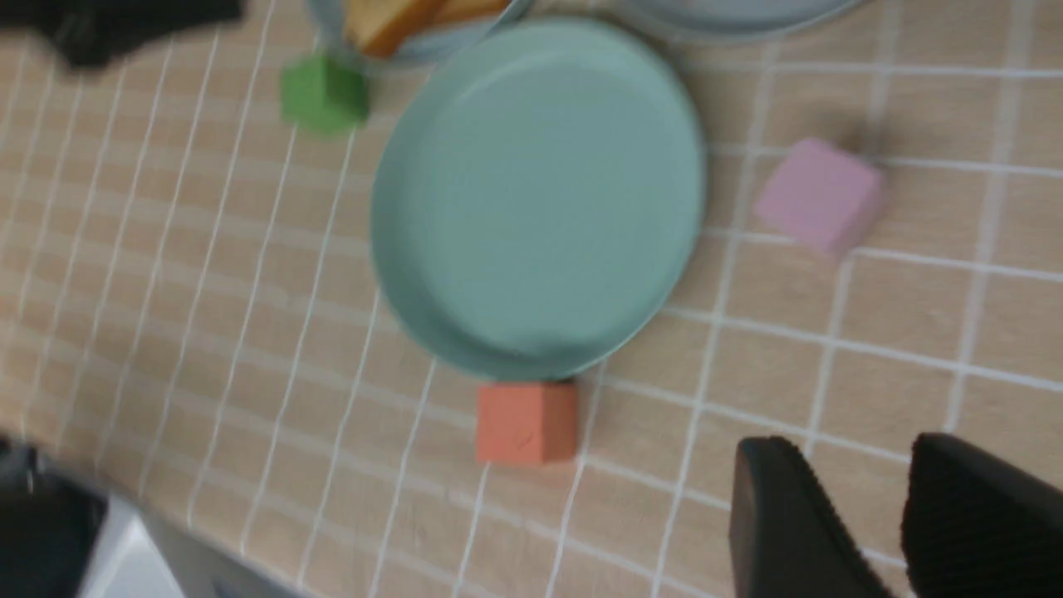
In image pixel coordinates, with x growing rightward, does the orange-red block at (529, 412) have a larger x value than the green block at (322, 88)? Yes.
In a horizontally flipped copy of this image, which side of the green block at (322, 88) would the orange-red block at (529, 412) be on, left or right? Left.
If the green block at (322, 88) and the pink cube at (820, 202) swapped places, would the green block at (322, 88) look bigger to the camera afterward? Yes.
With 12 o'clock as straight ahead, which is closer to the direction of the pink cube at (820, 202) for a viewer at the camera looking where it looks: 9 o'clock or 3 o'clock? 3 o'clock.
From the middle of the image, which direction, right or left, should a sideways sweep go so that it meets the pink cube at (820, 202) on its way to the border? Right.
